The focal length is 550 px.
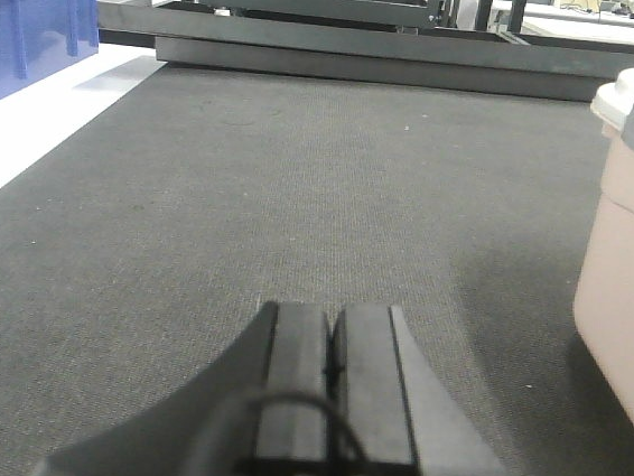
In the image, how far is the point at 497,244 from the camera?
451 mm

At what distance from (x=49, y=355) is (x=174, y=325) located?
0.07 m

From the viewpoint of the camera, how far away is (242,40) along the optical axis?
0.87m

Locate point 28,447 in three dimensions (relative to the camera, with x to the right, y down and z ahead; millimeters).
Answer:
(-124, 90, 242)

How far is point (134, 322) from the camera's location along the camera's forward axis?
324mm

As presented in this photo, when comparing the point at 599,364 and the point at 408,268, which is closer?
the point at 599,364

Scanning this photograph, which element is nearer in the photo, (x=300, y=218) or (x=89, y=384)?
(x=89, y=384)

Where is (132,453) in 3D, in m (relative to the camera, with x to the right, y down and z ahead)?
(-0.021, 0.025, 0.064)

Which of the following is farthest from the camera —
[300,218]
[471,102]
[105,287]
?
[471,102]

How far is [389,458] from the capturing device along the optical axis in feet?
0.23

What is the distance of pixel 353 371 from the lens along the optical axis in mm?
90

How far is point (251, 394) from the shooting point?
0.260ft

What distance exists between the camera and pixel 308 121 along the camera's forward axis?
2.319 ft

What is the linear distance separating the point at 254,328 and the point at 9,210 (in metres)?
0.41

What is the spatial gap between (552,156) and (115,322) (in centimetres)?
54.9

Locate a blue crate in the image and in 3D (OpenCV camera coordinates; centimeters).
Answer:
(30,30), at (-38.3, -27.8, 73.7)

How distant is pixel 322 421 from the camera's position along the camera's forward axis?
77 mm

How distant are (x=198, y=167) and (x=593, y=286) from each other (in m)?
0.37
